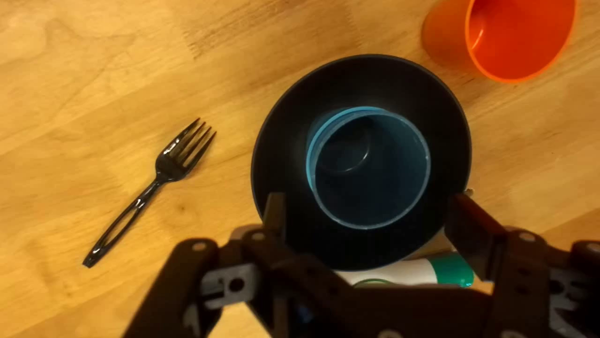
Camera-to-fork at (168, 170) range? No need to be exact.
=> 29 cm.
How far from the camera would you say point (359, 124) is? No need to be exact.
=> 31 cm.
For this image, determine the depth of point (89, 92). No need to be exact.
=> 28 cm.
Depth of point (583, 162) minus depth of point (214, 97)? No need to be exact.
=> 6 cm.
Report the depth value at point (332, 191). No need to be exact.
=> 30 cm.
What depth does the camera see point (436, 31) at? No need to be exact.
=> 27 cm.
How far into the scene is point (424, 20), counting from the camera? No need to be exact.
=> 30 cm.
Distance, point (214, 97) to point (332, 191)? No need to be exact.
=> 13 cm.
